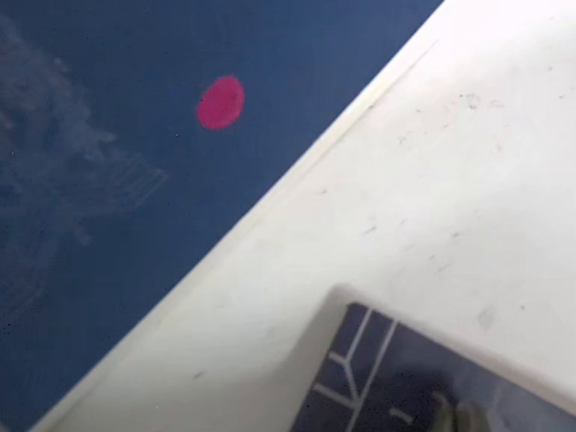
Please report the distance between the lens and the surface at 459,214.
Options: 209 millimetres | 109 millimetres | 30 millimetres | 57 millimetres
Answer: 109 millimetres
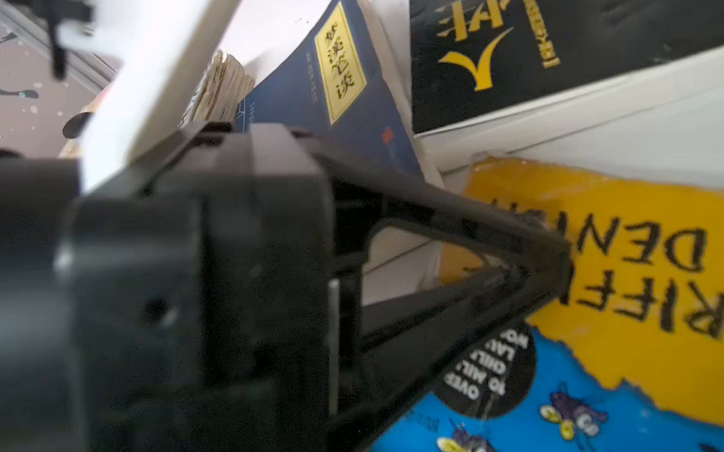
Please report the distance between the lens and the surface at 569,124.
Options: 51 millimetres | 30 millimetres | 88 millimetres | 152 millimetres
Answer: 152 millimetres
